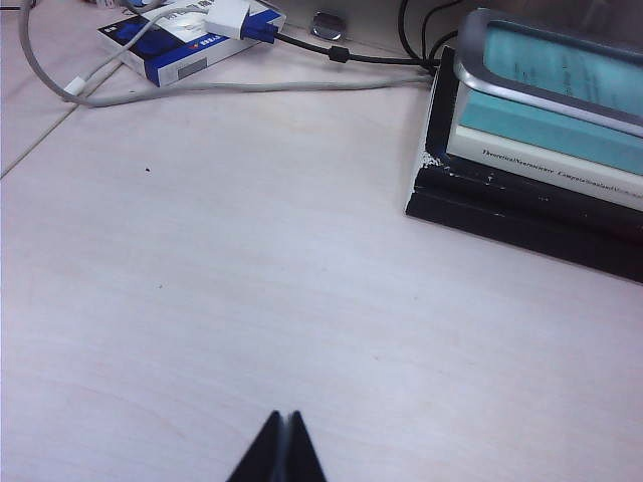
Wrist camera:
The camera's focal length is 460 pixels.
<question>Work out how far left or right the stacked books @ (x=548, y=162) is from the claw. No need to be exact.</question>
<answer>7 in right</answer>
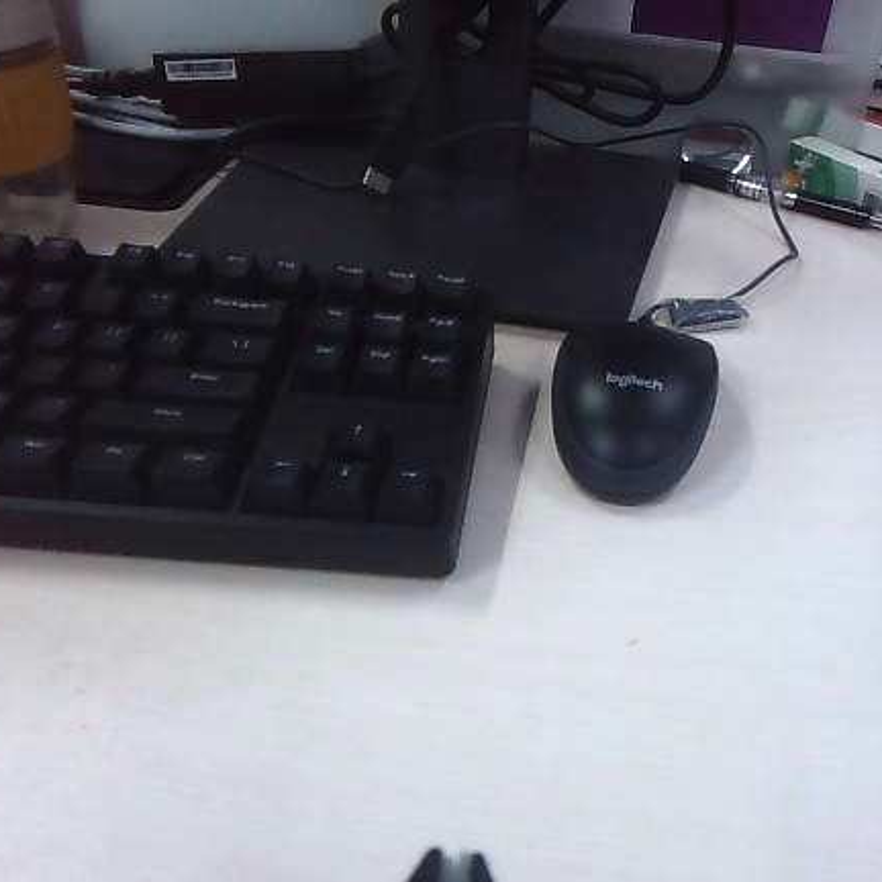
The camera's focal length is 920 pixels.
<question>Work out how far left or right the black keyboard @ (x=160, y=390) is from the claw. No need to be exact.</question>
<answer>4 in left</answer>
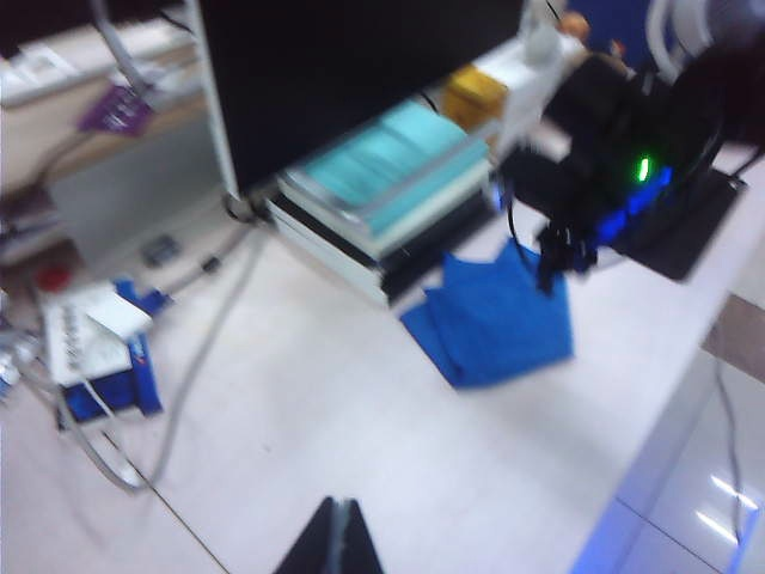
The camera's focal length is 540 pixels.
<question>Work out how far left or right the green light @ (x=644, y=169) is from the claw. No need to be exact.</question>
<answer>7 in right</answer>
